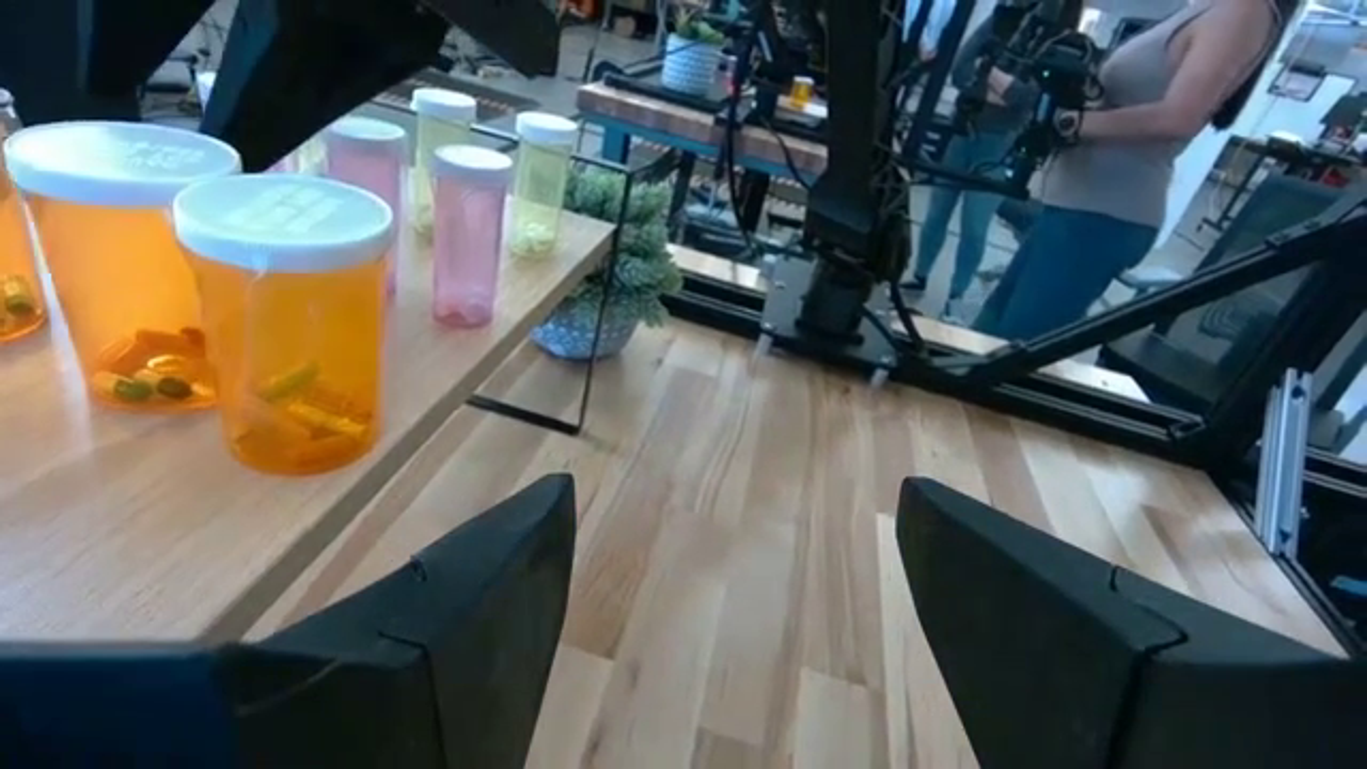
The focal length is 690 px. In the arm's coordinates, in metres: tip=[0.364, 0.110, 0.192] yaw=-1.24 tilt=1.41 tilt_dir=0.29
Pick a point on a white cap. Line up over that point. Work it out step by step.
White cap: pixel (263, 223)
Spot straight below the gripper: below the image
Offset right in the image ~ -0.108 m
Offset up in the image ~ 0.065 m
Image right, in the arm's axes = (cos(yaw), sin(yaw)) = (cos(-1.24), sin(-1.24)) = (0.325, -0.946)
Image up, in the arm's axes = (-sin(yaw), cos(yaw)) = (0.946, 0.325)
Move = offset right * image right + offset up * image up = -0.108 * (0.325, -0.946) + 0.065 * (0.946, 0.325) = (0.026, 0.123) m
New position = tip + move = (0.364, 0.110) + (0.026, 0.123) = (0.390, 0.233) m
Length of the move = sqrt(0.026**2 + 0.123**2) = 0.126 m
Lined up before the move (within 0.02 m)? 0.126 >= 0.02, so no
